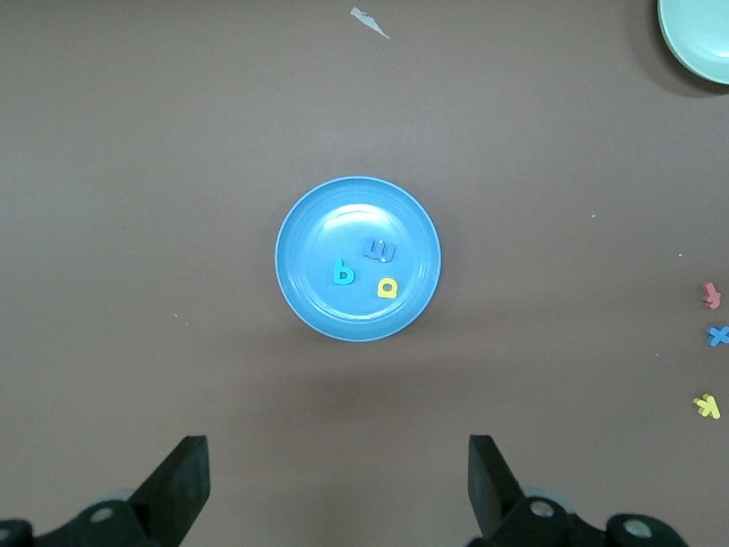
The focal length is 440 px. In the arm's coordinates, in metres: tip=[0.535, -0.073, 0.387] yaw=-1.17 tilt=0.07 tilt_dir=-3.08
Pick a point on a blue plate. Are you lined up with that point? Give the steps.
Blue plate: at (330, 229)
Spot straight below the gripper: (367, 280)
Gap right in the picture ≈ -0.043 m
Gap up in the picture ≈ 0.064 m
Picture right, in the arm's axes = (cos(yaw), sin(yaw)) = (cos(-1.17), sin(-1.17)) = (0.390, -0.921)
Picture up, in the arm's axes = (-sin(yaw), cos(yaw)) = (0.921, 0.390)
Move = gap right × picture right + gap up × picture up = -0.043 × (0.390, -0.921) + 0.064 × (0.921, 0.390) = (0.042, 0.065) m
Target = tip + move = (0.535, -0.073) + (0.042, 0.065) = (0.577, -0.008) m
Distance to move = √(0.042² + 0.065²) = 0.077 m
Lined up (within 0.02 m)? 0.077 ≥ 0.02, so no
